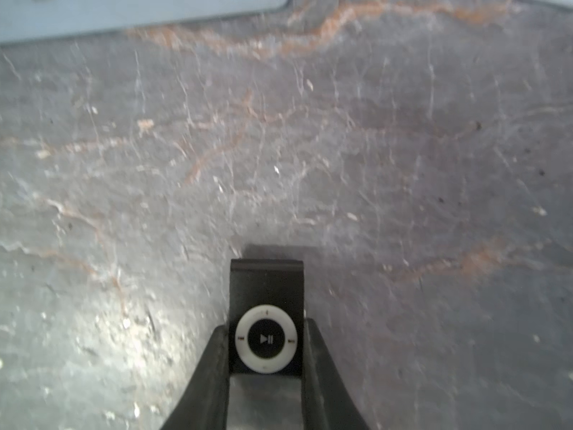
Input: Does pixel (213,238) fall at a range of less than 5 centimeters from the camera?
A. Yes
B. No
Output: B.
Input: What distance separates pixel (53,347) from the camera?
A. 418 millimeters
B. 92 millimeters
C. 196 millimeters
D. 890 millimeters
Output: B.
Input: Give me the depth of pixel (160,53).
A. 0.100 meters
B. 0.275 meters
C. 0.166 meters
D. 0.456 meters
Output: A.
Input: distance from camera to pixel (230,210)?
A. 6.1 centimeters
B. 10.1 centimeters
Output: B.
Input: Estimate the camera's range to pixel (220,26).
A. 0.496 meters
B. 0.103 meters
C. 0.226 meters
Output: B.
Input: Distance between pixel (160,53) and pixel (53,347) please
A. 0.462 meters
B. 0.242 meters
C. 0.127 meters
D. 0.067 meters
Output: C.
